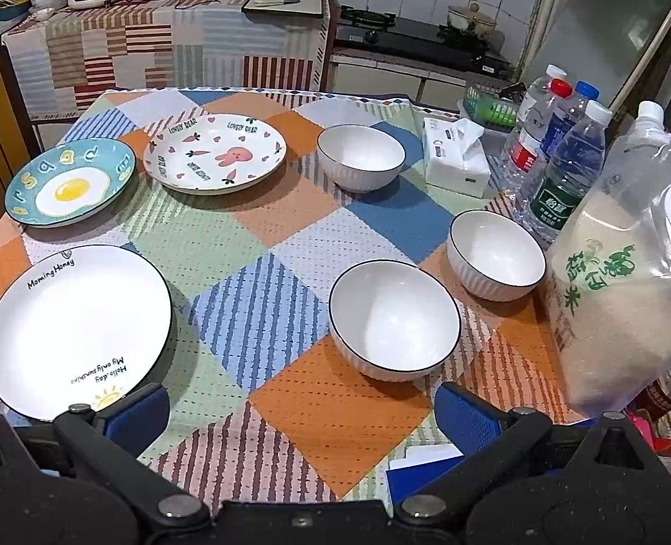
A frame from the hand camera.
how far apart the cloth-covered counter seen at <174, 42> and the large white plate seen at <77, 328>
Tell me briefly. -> ~1.322 m
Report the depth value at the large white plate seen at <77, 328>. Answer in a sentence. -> It's about 0.354 m away.
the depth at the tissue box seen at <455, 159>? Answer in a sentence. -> That's 0.574 m.
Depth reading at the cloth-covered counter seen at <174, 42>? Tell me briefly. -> Roughly 1.266 m.
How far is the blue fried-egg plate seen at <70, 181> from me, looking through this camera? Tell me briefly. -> Maybe 0.498 m.
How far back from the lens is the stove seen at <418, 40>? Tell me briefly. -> 1.393 m, roughly.
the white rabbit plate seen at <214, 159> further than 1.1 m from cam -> No
